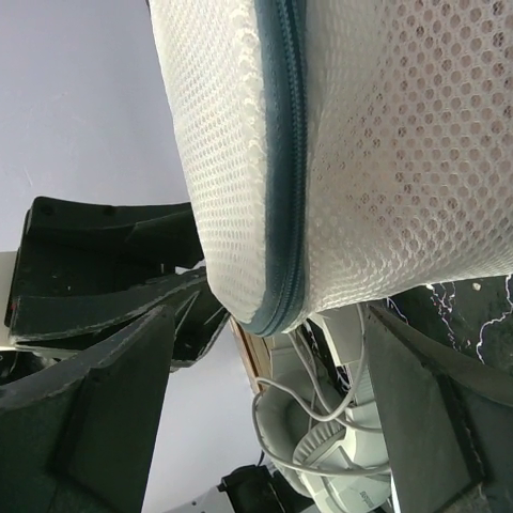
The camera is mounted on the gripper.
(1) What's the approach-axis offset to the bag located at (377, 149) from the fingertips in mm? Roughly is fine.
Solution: 14 millimetres
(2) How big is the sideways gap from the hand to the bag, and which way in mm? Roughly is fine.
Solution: Right 30 millimetres
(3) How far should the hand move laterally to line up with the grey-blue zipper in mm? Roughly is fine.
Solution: Right 7 millimetres
